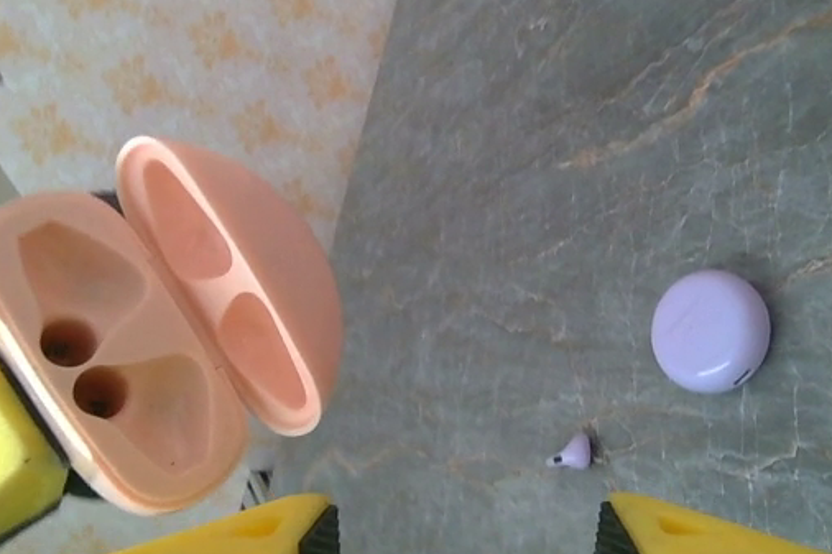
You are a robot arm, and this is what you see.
Would nudging the camera leftward bring the lilac case at x=712, y=331 closer to the middle of the view?
Answer: no
Moving the lilac case at x=712, y=331 away from the photo's centre by pulling: which side is the puller on, right or left?
Answer: right
If you guide a person sharing the camera's view toward the open case at x=145, y=327 by clock directions, with 12 straight ahead, is it closer to 3 o'clock or 9 o'clock?
Answer: 9 o'clock
